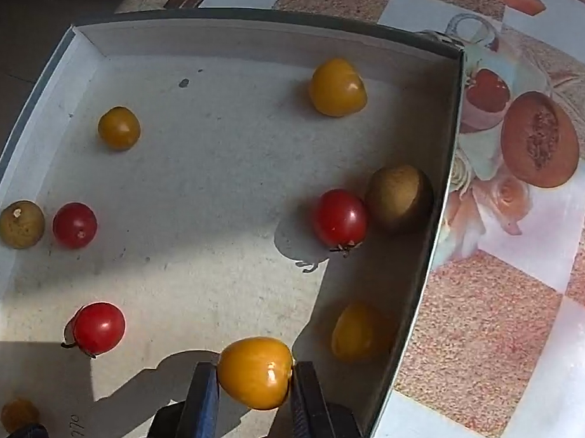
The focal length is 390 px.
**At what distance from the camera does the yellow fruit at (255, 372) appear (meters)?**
I'd say 0.11 m.

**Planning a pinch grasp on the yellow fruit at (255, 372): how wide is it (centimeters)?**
2 cm or so.

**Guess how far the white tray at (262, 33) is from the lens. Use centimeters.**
The camera is 16 cm from the white tray at (262, 33).

